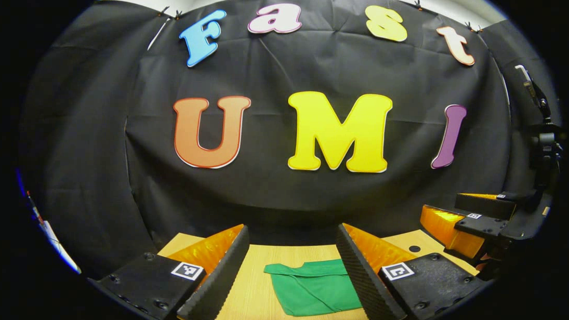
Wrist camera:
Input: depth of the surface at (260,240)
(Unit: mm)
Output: 492 mm
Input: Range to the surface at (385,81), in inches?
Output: 13.8 in
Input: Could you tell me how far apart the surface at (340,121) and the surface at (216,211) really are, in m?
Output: 0.462 m
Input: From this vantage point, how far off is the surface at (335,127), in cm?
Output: 40.4 cm
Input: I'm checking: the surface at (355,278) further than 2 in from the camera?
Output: Yes
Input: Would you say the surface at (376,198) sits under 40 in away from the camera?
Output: Yes
